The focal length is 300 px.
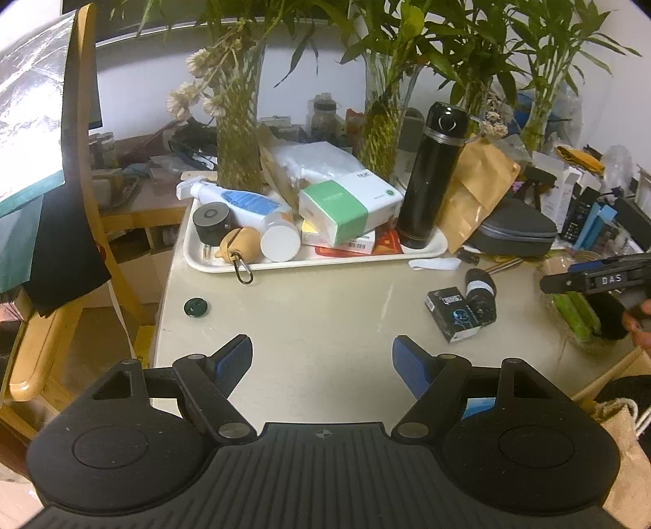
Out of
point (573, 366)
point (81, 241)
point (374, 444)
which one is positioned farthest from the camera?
point (81, 241)

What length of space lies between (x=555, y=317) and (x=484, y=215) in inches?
8.47

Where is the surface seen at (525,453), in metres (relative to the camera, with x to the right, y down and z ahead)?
(0.043, 0.039, 0.044)

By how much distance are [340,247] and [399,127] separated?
0.246 metres

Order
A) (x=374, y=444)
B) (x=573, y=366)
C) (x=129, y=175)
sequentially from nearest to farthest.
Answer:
1. (x=374, y=444)
2. (x=573, y=366)
3. (x=129, y=175)

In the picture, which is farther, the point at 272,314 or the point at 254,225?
the point at 254,225

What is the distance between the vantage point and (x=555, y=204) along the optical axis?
1.777 feet

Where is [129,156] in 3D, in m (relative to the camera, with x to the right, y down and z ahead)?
(-0.621, -0.368, 0.778)

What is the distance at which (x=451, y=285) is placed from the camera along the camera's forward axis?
439mm

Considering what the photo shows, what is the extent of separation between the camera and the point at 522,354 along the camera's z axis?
0.348 metres

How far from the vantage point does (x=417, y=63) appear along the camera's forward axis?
386 mm

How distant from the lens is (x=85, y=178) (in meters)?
0.440

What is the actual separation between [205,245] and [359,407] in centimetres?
31.8

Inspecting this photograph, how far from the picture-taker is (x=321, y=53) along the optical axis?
0.787 m

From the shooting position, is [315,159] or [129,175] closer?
[315,159]

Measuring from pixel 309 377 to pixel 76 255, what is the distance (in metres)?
0.444

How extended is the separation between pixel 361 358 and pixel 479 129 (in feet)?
1.471

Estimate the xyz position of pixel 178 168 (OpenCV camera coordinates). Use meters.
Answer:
(-0.336, -0.238, 0.617)

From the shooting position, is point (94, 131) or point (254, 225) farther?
point (94, 131)

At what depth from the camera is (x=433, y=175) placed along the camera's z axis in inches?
16.16

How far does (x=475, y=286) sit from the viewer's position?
1.297 ft

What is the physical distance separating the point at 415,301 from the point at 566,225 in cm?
51.4

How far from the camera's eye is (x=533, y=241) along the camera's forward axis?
45.5cm
